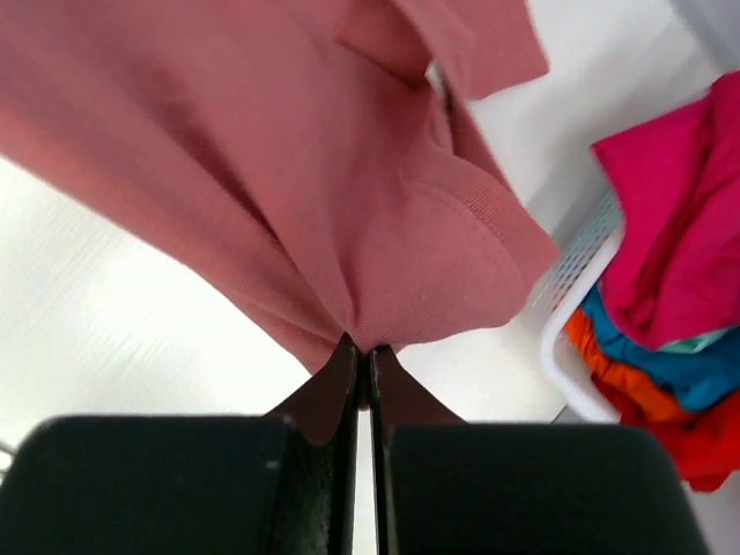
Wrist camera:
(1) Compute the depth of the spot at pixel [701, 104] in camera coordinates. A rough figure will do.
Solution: 32 centimetres
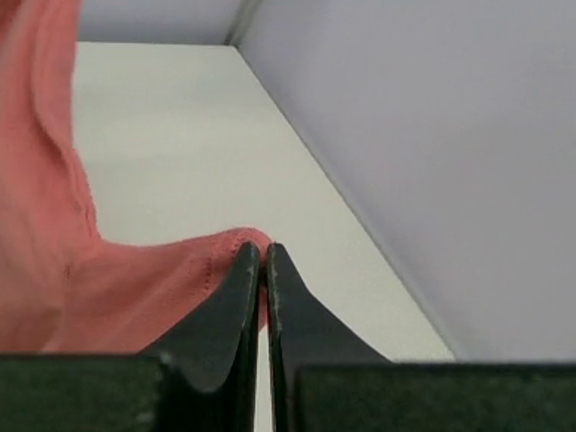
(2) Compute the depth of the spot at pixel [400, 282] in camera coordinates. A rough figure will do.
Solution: 97 centimetres
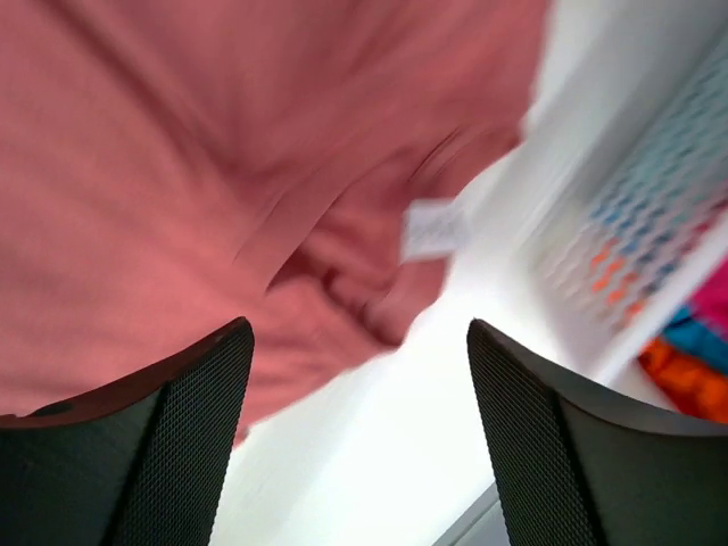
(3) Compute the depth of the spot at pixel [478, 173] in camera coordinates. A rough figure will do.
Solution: 23 centimetres
